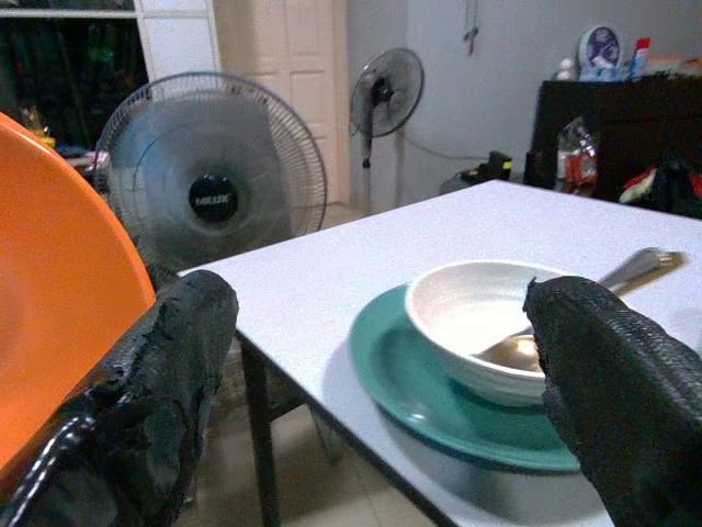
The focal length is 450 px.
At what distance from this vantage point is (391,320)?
0.372 meters

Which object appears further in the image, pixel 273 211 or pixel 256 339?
pixel 273 211

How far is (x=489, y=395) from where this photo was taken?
285 millimetres

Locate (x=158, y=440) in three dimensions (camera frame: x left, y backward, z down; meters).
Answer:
(0.027, -0.063, 0.025)

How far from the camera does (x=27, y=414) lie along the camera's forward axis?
19.4 cm

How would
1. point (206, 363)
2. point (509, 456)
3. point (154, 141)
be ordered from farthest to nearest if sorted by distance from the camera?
point (154, 141) > point (509, 456) > point (206, 363)

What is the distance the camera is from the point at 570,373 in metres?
0.083

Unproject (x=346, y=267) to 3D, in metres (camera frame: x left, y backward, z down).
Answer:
(0.004, -0.534, 0.005)

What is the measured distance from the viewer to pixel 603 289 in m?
0.085

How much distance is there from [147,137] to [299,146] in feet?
0.905

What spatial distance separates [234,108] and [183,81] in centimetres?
9.8

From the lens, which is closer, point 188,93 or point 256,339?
point 256,339

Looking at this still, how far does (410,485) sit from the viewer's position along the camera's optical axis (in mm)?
259

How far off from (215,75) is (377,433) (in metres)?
0.741

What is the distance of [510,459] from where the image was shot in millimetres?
235

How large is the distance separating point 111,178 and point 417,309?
725mm

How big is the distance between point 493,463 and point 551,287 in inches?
8.51

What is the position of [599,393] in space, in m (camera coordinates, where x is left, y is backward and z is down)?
(-0.042, -0.074, 0.022)

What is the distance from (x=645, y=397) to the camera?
6.3 centimetres

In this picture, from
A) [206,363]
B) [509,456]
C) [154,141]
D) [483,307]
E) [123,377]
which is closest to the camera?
[123,377]

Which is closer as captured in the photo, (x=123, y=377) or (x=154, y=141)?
(x=123, y=377)

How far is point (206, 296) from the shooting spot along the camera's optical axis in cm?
8.8

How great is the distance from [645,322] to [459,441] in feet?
0.661
